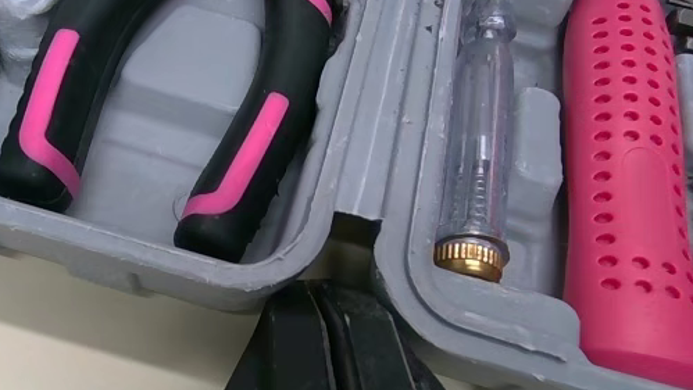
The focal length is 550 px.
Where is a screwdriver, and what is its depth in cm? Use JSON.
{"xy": [631, 283], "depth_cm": 9.4}
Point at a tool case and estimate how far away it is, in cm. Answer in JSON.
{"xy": [504, 339], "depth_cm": 8.2}
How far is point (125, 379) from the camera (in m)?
0.09
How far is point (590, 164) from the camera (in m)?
0.11
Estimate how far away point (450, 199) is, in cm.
10.3
